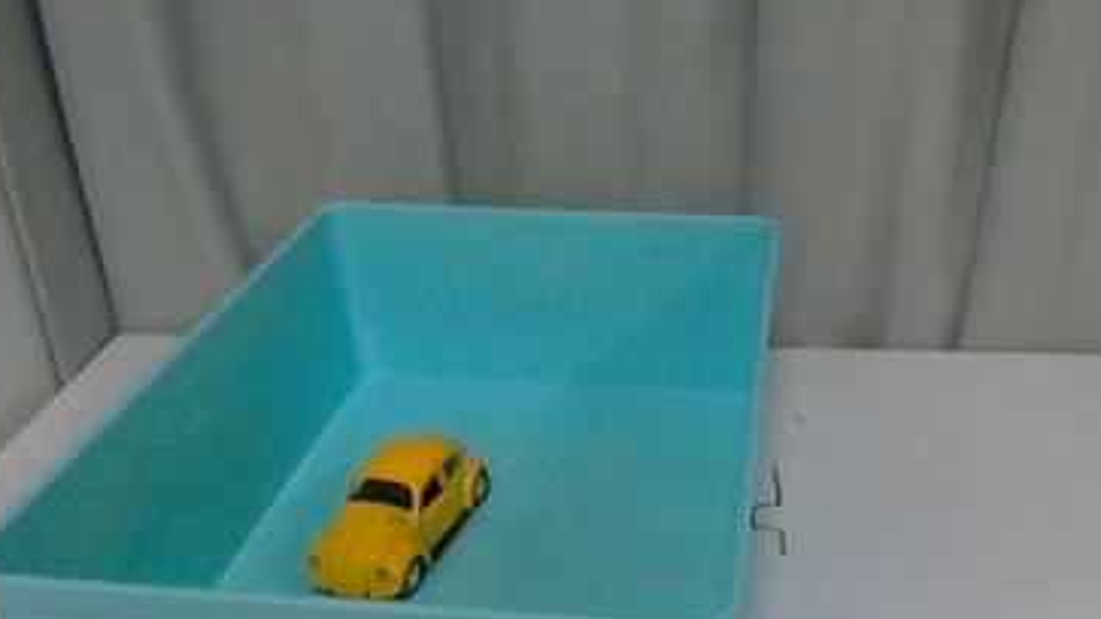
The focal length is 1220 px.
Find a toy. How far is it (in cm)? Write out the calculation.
Location: (420, 483)
Edge pixels: (351, 488), (439, 552)
Span in pixels = √((439 − 351)² + (552 − 488)²) = 109 px
Actual span ≈ 4.5 cm
Distance = focal length × actual span / span in pixels = 1220 × 4.5 / 109 = 50.4 cm
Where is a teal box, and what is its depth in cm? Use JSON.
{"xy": [647, 371], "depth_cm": 63.2}
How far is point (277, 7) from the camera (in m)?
0.555
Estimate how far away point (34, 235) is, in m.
0.595
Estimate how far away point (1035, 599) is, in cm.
51.8
